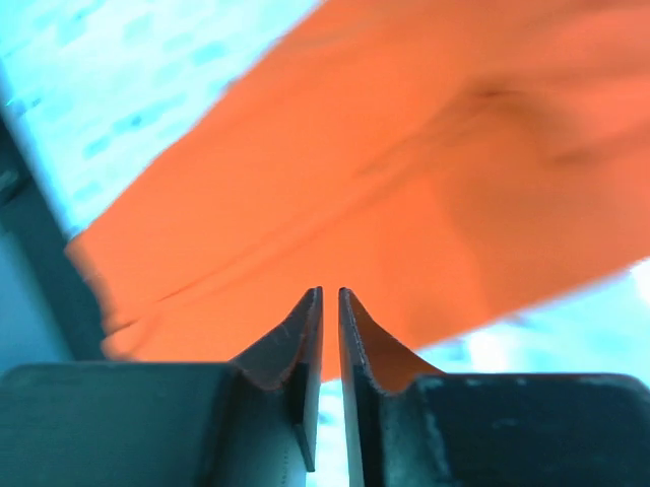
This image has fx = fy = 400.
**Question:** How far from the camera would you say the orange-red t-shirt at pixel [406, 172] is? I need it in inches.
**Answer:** 9.0 in.

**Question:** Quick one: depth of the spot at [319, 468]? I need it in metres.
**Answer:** 0.308 m.

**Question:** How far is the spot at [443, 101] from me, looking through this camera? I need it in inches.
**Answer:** 8.3 in.

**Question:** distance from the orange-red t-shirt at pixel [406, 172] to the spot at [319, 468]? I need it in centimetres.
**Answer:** 23.4 cm.

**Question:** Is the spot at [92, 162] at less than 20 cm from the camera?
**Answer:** No.

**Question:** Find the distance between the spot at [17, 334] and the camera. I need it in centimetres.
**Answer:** 49.0 cm.

